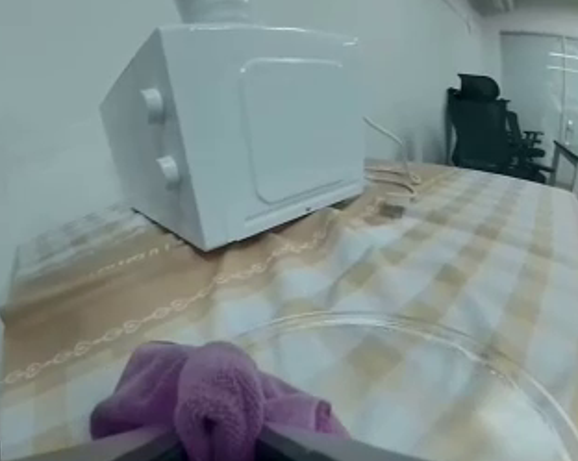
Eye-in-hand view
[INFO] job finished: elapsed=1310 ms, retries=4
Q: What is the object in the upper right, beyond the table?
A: It is a black office chair with a headrest.
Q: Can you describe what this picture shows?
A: A gripper holds a bunched purple cloth over a clear round plate on a checked tablecloth, with a white box-shaped appliance with two knobs behind it and an office chair in the background.
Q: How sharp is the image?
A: The image is rather soft and lacks fine detail.
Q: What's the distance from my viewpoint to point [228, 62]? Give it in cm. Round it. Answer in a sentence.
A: Its depth is about 28 centimeters.
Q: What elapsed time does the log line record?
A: 1310 ms
